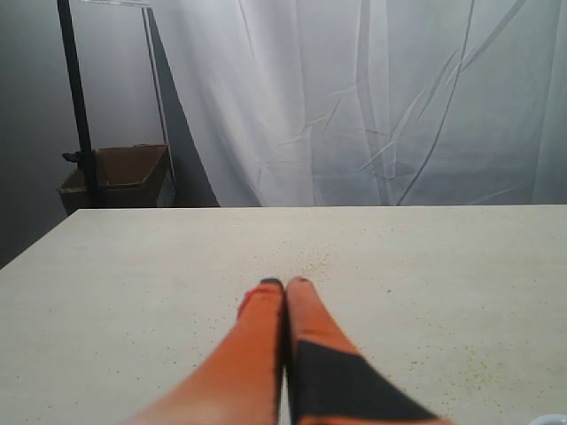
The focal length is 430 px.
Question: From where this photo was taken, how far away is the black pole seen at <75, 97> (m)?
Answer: 0.860

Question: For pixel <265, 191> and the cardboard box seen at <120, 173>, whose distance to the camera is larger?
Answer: cardboard box seen at <120, 173>

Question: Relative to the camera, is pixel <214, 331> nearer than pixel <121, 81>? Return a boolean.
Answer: true

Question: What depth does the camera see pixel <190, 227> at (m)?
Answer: 0.692

